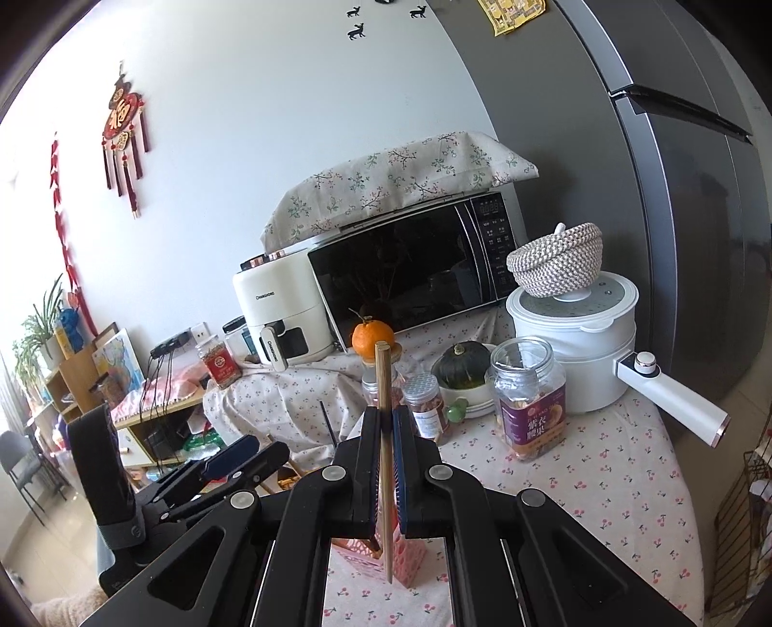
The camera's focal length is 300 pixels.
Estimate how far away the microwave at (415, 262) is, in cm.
66.6
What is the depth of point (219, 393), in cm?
77.2
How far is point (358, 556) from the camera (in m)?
0.240
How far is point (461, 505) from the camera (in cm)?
6.3
